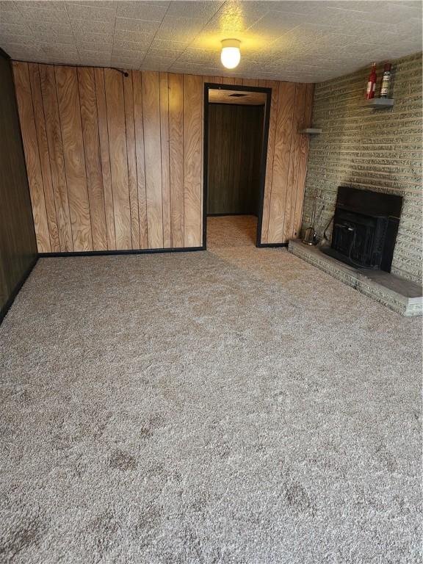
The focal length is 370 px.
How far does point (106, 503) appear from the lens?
141 cm

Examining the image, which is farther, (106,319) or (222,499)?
(106,319)

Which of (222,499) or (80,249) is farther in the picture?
(80,249)

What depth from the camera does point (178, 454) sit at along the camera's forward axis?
5.39ft

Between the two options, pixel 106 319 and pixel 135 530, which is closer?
pixel 135 530

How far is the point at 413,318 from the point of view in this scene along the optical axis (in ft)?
9.90

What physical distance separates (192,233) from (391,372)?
316cm

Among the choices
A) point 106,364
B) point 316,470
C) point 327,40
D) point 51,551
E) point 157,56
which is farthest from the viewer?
point 157,56

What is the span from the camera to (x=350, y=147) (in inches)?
161

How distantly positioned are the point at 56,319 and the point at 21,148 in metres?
2.25

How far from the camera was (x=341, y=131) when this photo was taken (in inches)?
167

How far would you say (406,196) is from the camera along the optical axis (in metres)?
3.34

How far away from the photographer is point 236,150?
7.27 metres

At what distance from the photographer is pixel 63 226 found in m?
4.46

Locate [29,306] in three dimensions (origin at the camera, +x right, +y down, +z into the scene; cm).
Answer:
(-152, 21, 312)

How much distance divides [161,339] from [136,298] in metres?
0.81

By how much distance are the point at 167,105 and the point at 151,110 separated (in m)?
0.20

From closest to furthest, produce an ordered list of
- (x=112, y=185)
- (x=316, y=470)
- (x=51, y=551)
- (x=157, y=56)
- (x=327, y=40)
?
(x=51, y=551), (x=316, y=470), (x=327, y=40), (x=157, y=56), (x=112, y=185)

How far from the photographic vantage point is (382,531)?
1.32 metres

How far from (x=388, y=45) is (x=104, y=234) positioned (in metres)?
3.43

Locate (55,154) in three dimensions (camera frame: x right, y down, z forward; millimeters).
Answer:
(-1756, -1433, 4203)

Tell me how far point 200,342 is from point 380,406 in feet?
3.84

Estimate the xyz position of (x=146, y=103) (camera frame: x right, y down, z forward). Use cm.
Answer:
(-74, -203, 425)
